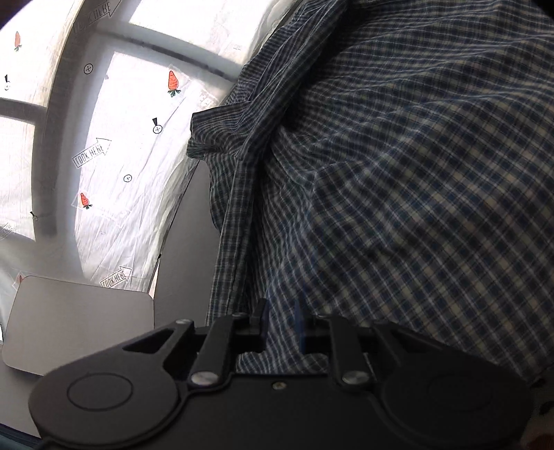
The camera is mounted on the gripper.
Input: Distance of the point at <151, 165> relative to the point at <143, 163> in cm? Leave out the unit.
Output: 2.9
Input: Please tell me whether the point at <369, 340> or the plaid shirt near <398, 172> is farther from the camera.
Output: plaid shirt near <398, 172>
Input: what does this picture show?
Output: it's a close-up from a gripper camera of dark checked fabric spread out beside a white cloth printed with carrots and other small drawings.
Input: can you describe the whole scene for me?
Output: a dark checked piece of fabric, which looks like a shirt, fills most of the right side of the view. on the left there's a white printed cloth with little carrot pictures, partly behind some grey flat shapes. the dark gripper fingers show along the bottom edge.
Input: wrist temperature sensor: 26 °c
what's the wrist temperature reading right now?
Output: 26 °c
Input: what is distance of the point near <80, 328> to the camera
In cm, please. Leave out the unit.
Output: 63.8
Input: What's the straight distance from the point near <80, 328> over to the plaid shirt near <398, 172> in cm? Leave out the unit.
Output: 95.8
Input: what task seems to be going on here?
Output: probably handling or folding a garment
